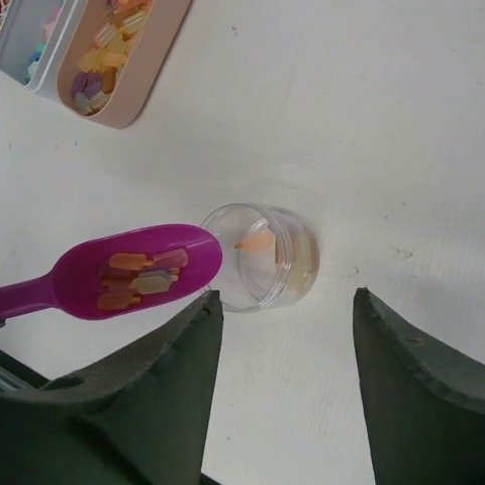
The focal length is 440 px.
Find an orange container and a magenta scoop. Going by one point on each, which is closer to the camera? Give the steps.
Orange container: at (118, 113), depth ≈ 44.7 cm
Magenta scoop: at (68, 290), depth ≈ 30.5 cm
Depths: 30.5 < 44.7
Closer: magenta scoop
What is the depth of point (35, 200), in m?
0.540
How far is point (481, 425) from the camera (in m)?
0.048
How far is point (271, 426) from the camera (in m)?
0.365
